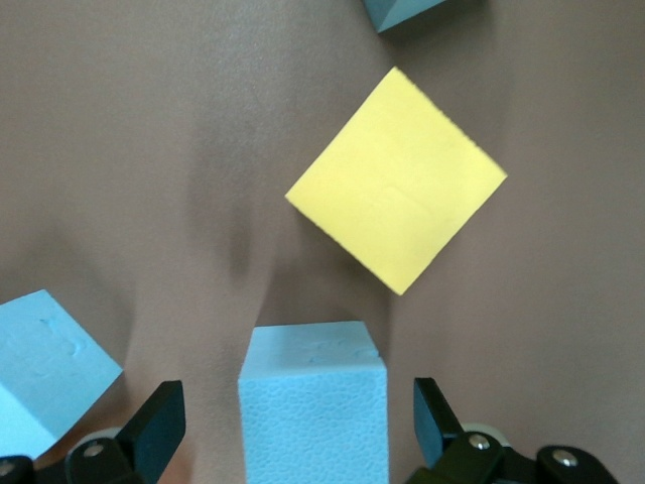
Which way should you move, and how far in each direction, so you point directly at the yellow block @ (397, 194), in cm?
3.8 cm right, then 8.0 cm up
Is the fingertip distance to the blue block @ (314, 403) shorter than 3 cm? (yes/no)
Yes
